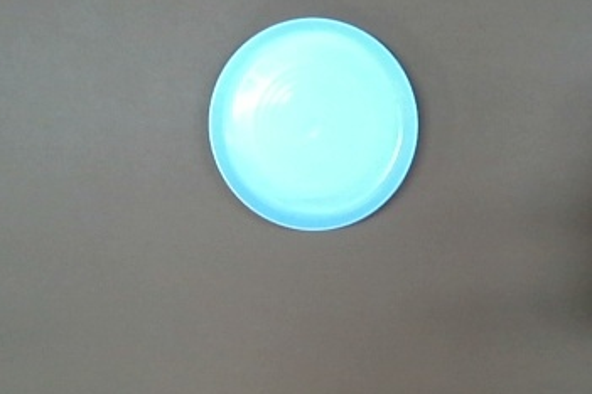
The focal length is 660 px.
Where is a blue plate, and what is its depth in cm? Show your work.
Location: (314, 123)
Opposite edges: (312, 19), (312, 229)
Size in pixels = 229 - 19 = 210 px
Actual size ≈ 18.4 cm
Distance from the camera = focal length × actual size / size in pixels = 660 × 18.4 / 210 = 57.8 cm
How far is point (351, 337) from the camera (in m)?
0.63
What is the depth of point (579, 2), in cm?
56.9
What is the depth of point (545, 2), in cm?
57.0
